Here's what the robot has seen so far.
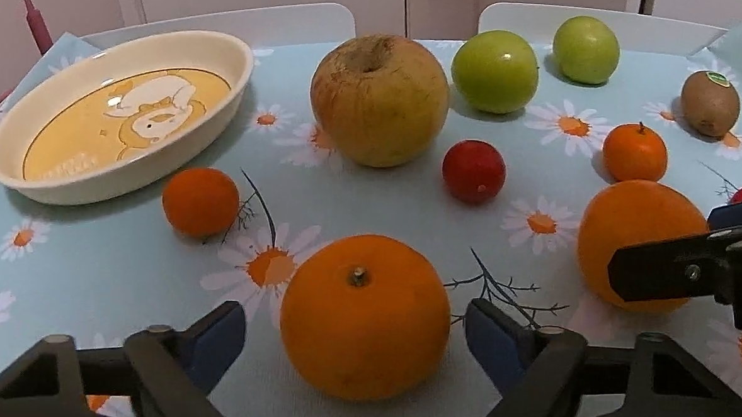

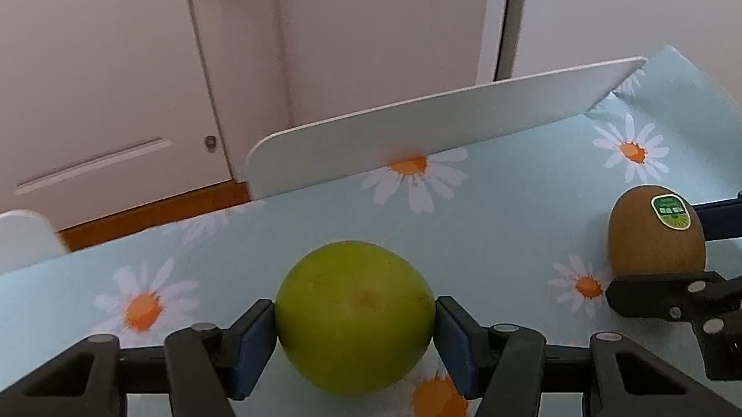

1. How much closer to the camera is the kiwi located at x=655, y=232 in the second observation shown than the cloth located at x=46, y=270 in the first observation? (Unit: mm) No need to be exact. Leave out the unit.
38
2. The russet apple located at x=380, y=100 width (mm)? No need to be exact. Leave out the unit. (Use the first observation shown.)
69
